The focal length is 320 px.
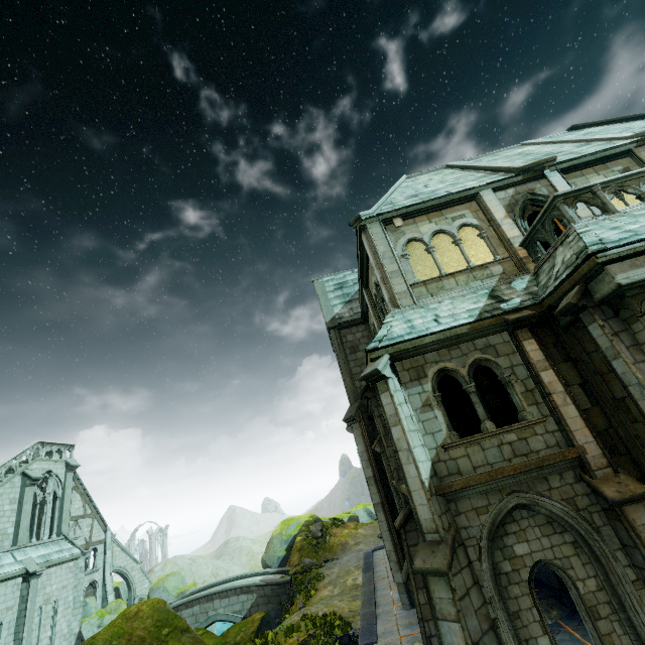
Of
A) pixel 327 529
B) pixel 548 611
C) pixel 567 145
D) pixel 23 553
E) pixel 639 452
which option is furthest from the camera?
pixel 327 529

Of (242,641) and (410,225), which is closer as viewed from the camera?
(410,225)

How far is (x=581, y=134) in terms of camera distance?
16.7m

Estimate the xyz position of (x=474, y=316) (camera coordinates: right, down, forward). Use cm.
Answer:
(419, -15, 891)

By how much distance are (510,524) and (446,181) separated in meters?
13.7

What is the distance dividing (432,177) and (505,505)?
1517 centimetres

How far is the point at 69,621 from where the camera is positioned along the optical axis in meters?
21.4

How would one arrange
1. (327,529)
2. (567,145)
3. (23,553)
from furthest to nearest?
1. (327,529)
2. (23,553)
3. (567,145)

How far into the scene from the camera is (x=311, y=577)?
23.0 meters

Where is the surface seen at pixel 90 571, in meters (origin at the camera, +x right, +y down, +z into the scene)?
(-20.35, 21.85, 28.25)

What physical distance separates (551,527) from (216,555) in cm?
8060

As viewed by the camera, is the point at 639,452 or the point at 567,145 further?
the point at 567,145

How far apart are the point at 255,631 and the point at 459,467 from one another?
15.9 metres

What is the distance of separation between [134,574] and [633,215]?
1832 inches

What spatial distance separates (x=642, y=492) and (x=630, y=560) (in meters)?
1.45

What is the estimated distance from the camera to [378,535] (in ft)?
98.3

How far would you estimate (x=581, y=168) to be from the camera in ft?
40.0

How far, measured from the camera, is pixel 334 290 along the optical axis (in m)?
22.9

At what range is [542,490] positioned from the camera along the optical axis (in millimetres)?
7270

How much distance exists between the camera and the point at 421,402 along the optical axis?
8.38 m

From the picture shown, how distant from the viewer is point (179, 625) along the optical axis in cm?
1336

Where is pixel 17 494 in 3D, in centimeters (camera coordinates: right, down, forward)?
(-2019, 1138, 2136)

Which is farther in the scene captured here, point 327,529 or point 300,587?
point 327,529
